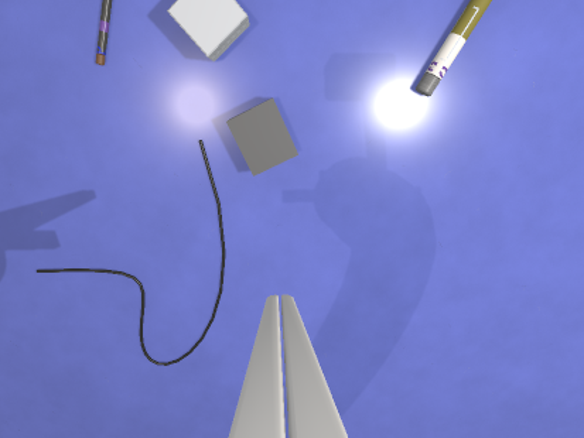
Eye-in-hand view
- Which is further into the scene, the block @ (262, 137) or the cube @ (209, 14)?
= block
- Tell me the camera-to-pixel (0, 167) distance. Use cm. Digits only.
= 32.0
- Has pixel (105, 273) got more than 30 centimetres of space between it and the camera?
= Yes.
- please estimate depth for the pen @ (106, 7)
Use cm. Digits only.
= 28.2
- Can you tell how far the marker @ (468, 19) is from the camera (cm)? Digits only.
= 30.1
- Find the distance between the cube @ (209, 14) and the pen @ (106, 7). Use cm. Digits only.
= 9.4
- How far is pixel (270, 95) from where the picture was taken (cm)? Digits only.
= 32.0
